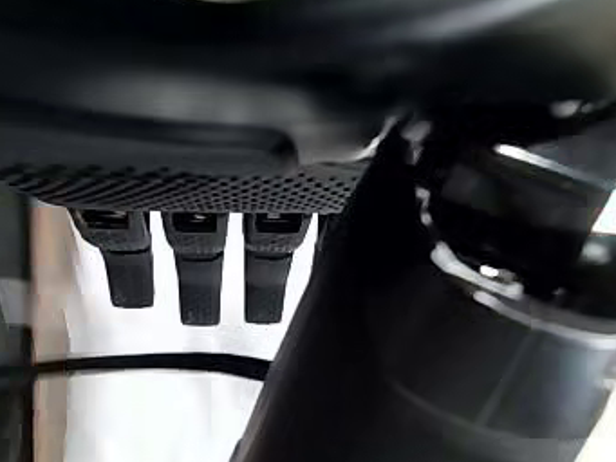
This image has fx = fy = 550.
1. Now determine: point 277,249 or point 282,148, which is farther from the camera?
Point 277,249
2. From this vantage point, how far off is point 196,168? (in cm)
7.0 centimetres
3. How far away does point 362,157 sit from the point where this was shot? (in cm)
6.9 centimetres
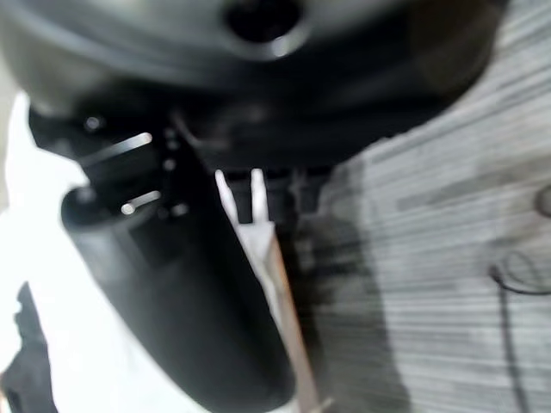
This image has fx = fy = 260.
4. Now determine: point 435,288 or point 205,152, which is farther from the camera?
Point 435,288
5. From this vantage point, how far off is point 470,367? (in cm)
60.0 centimetres
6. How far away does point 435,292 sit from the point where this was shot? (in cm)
63.2 centimetres
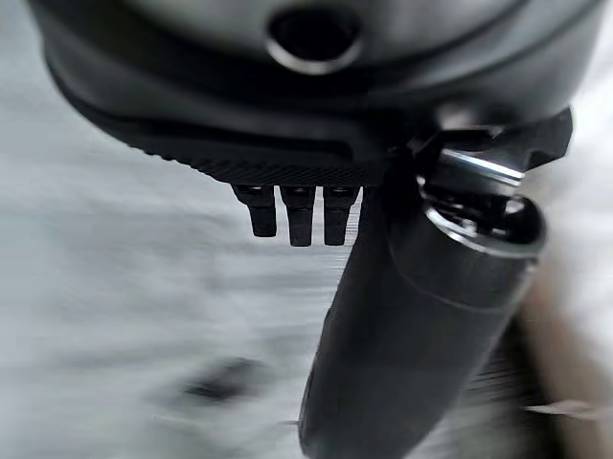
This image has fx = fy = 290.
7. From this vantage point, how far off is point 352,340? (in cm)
7.7 centimetres
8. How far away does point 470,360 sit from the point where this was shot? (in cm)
6.7 centimetres
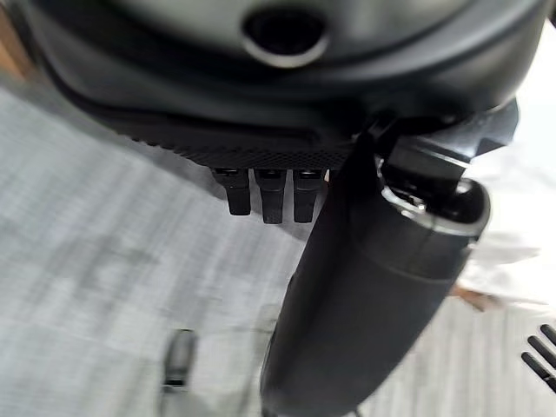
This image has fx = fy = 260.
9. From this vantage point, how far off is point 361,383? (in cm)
7.5 centimetres
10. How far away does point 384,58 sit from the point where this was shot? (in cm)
4.3 centimetres
